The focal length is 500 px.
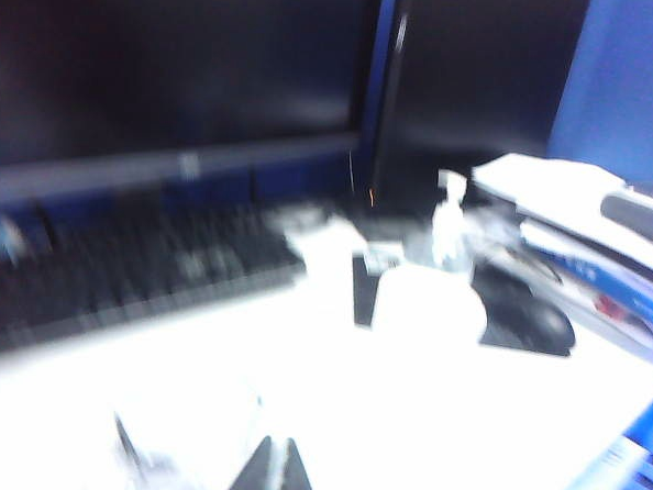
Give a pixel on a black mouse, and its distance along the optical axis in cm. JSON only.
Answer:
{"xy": [528, 314], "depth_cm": 58.2}

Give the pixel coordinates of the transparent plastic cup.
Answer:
[169,453]

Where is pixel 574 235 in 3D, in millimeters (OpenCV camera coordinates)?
(316, -12, 639)

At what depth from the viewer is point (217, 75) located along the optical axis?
53.1cm

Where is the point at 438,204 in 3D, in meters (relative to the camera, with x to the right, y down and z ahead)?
(0.188, -0.068, 0.839)

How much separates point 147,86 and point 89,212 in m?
0.216

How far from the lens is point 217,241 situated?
59.2 cm

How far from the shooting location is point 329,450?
1.297 feet

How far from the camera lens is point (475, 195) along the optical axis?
839 mm

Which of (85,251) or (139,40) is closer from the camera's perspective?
(139,40)

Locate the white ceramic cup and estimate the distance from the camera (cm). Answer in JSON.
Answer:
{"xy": [428, 303], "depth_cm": 42.9}

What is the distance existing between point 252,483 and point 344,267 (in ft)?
1.970

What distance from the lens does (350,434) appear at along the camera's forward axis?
413 mm

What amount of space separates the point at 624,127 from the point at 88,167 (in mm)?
792

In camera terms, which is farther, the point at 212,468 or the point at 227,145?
the point at 227,145

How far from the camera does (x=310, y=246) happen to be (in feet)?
2.372

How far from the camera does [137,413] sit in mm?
269

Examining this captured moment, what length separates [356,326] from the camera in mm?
557

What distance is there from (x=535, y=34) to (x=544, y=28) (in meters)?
0.017

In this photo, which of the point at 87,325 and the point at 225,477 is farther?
the point at 87,325
